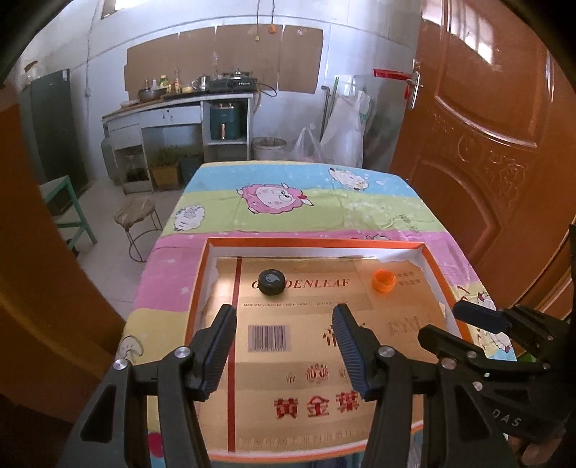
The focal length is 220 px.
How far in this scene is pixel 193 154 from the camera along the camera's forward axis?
155.7 cm

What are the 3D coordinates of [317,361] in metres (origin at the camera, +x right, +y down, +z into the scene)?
(0.030, 0.102, 0.187)

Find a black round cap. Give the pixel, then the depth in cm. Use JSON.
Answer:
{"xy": [273, 282], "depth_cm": 23.6}

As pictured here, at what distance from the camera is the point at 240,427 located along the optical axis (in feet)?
0.456

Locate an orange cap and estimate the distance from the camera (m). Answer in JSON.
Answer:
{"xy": [384, 280], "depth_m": 0.257}

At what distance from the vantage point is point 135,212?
3.111 feet

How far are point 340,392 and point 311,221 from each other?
9.87 inches

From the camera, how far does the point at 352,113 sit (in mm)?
1114

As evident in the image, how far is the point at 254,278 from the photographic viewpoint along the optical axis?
252mm

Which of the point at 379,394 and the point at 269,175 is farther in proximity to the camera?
the point at 269,175

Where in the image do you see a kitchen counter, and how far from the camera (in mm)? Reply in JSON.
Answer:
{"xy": [179, 102], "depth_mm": 1090}

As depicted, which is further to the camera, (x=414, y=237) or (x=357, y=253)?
(x=414, y=237)

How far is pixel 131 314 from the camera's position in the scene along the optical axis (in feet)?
0.651

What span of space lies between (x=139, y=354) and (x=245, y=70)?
2.023m

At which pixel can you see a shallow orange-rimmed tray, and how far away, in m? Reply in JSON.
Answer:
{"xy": [313, 242], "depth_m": 0.268}

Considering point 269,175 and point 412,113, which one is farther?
point 412,113

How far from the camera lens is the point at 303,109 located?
162.7 cm

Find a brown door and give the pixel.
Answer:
(486, 162)

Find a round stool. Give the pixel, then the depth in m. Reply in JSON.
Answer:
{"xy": [137, 216], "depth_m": 0.931}

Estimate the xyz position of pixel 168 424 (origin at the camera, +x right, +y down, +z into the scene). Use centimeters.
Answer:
(-3.3, 4.9, 4.1)

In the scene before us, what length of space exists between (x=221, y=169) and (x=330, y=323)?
0.420 metres

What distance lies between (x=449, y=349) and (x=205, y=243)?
0.253 meters

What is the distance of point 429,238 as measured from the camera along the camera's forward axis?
1.149ft
